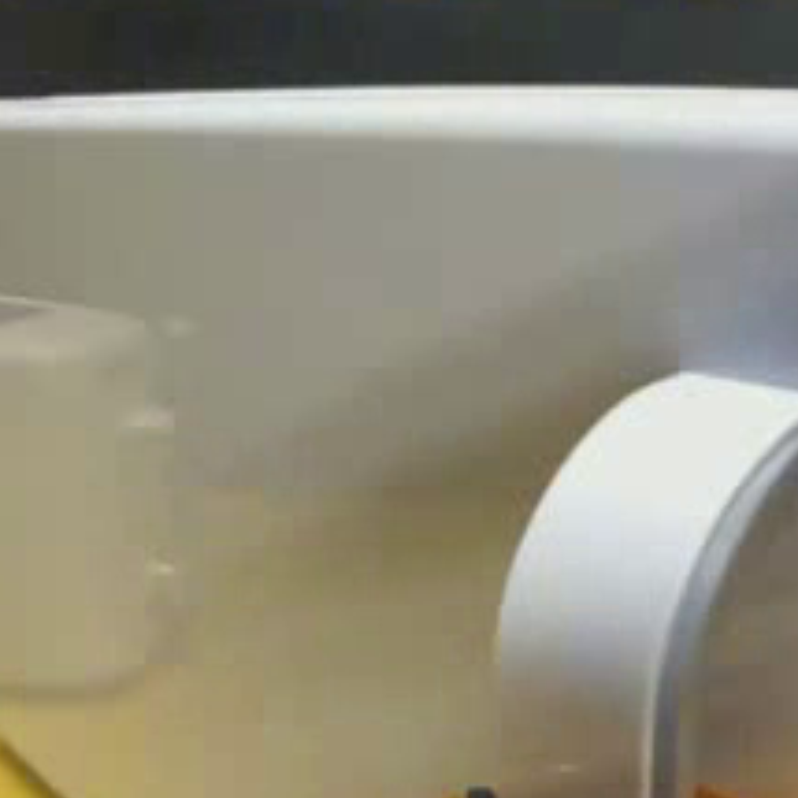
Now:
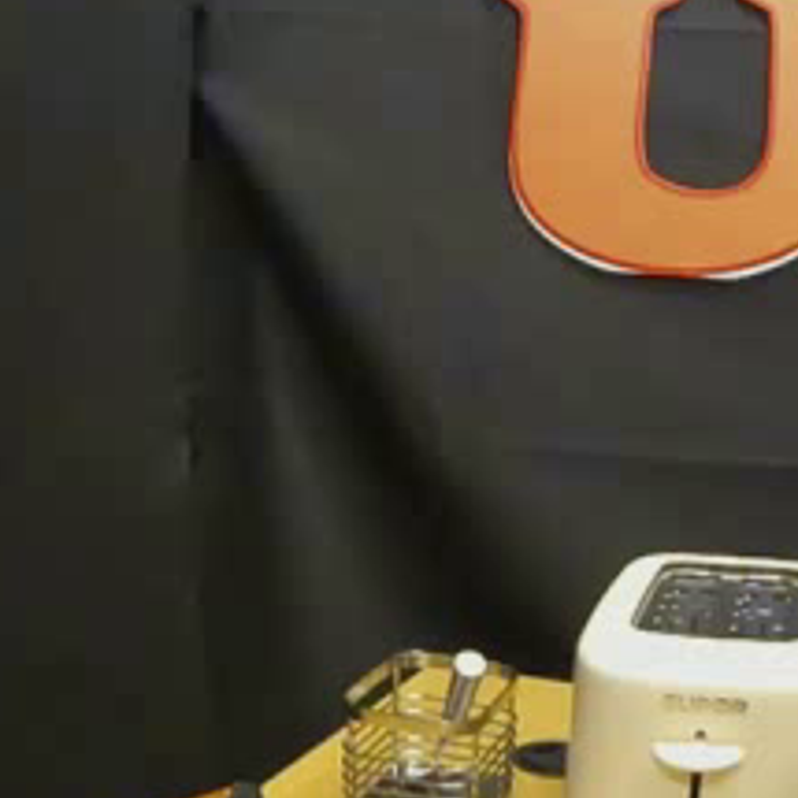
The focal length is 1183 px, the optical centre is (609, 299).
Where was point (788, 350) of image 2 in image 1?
[16, 69]
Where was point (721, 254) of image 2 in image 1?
out of view
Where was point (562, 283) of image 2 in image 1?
out of view
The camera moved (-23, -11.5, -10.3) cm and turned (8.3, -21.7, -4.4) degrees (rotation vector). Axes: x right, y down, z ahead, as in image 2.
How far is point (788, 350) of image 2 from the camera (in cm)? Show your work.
Match in image 1: (16, 69)
Lens distortion: too large to triangulate
Depth by eye: about 88.9 cm
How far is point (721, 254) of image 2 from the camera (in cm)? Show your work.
Match in image 1: out of view, so can't triangulate
Depth by eye: about 90.0 cm
